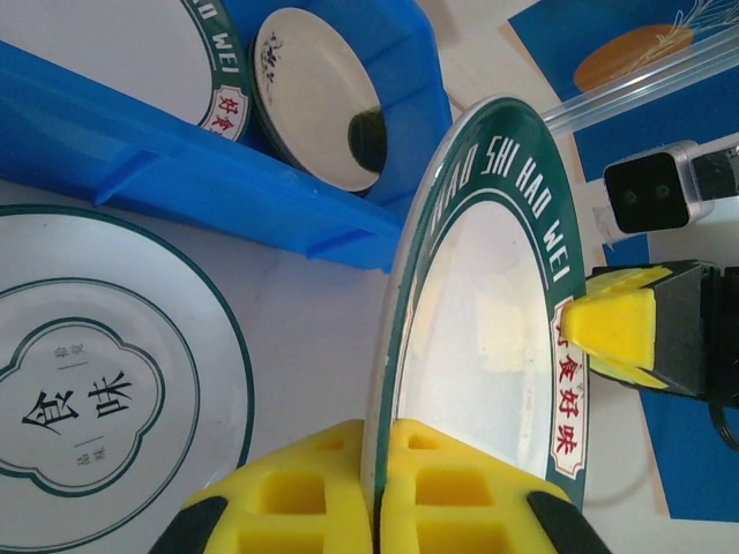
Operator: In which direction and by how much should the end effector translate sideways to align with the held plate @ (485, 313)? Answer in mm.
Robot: 39 to the right
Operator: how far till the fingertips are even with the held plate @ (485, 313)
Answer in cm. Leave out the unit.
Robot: 7.0
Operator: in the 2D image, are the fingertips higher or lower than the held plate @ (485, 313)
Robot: lower
